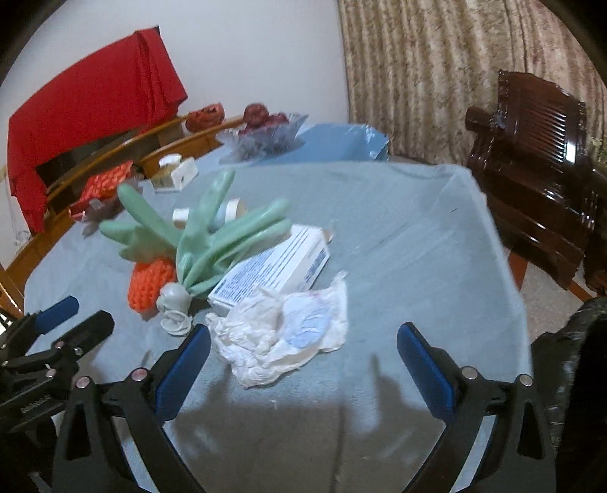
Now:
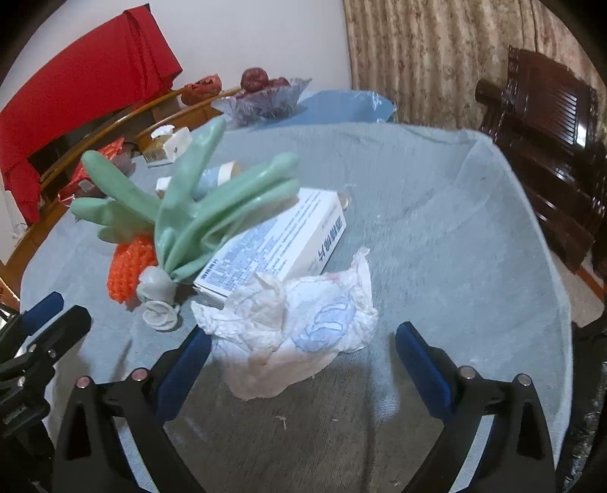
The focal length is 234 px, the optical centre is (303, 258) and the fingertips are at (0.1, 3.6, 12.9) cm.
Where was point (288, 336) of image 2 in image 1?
[281, 336]
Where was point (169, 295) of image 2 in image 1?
[185, 307]
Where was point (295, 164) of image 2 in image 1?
[289, 207]
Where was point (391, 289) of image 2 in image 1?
[363, 304]
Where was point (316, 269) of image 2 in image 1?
[303, 287]
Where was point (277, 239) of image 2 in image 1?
[273, 265]
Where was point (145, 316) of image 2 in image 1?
[163, 323]
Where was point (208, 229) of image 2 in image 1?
[220, 256]
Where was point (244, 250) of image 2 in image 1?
[248, 273]
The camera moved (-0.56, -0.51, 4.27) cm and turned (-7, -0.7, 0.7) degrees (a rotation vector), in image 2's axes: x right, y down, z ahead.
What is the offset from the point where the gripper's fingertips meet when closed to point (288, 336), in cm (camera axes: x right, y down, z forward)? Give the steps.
Same point in image 1: (281, 336)
Lens distortion: small
Corrected for the turn = (281, 336) rotated by (7, 0.7, -0.7) degrees = (285, 306)
Shift in y = 306 - 336 = -30 px
Pixels from centre = 306 - 258 = 48 px
Depth = (focal length · move down - pixels from centre · move ahead) / shift = (234 · (-0.51) - 48 · 4.27) / (-30) = (-119.34 - 204.96) / (-30) = -324.3 / (-30) = 10.8 cm
Right of the camera = (x - centre x) · depth / focal length = (288 - 303) · 10.8 / 234 = -0.7 cm
Down from the camera = (y - centre y) · depth / focal length = (336 - 258) · 10.8 / 234 = 3.6 cm
Offset = (right, down, depth) - fingertips = (-0.7, 3.6, 10.8) - (0.1, 3.6, 12.9) = (-0.8, 0.0, -2.1) cm
Between the fingers? yes
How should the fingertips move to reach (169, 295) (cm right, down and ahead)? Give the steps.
Same point in image 1: (185, 307)
Lens distortion: too large to triangulate
Depth by eye ≈ 13.8 cm
Right of the camera ≈ -9.1 cm
Down from the camera ≈ 2.5 cm
Offset = (right, down, depth) - fingertips = (-9.1, 2.5, 13.8) - (0.1, 3.6, 12.9) = (-9.2, -1.1, 0.9) cm
Between the fingers? no
